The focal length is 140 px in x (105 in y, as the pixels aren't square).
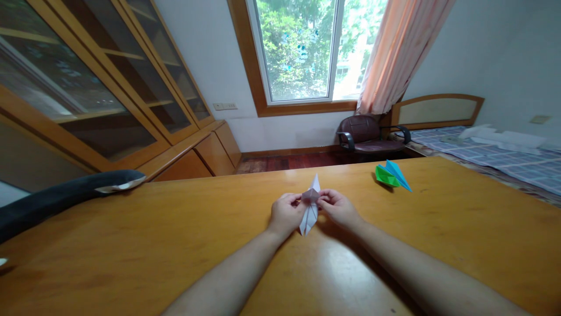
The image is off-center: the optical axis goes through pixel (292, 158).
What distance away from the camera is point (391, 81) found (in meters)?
1.368

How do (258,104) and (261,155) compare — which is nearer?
(258,104)

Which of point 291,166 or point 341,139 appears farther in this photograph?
point 291,166

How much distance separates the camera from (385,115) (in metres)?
1.685

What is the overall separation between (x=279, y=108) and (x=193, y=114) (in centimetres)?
84.5

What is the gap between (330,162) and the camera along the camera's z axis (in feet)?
6.074

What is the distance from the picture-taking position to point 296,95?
5089 mm

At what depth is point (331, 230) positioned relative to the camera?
1.133 feet

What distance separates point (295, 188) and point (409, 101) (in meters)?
1.847

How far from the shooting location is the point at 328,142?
6.200 feet

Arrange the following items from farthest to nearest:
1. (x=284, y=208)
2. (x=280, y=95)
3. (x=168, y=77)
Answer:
(x=280, y=95) → (x=168, y=77) → (x=284, y=208)

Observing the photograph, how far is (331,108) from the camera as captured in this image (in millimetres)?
1634

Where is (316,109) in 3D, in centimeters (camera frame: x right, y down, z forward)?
(28.8, -76.7, 162.6)

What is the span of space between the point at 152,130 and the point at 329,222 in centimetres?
108.8

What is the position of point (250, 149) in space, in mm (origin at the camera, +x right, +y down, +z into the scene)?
(-586, -164, 1966)

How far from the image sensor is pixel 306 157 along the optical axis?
195.9 cm

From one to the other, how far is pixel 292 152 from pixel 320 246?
1.716m

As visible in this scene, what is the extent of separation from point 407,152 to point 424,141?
0.209m

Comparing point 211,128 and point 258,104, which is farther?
point 258,104

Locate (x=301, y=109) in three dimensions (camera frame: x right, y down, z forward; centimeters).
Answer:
(11.6, -75.3, 159.9)

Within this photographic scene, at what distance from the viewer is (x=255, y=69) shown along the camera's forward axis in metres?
1.273

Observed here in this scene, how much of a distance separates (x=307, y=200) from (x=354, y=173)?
11.82 inches

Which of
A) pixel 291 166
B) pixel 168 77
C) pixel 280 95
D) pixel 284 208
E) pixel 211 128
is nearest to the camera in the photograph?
pixel 284 208
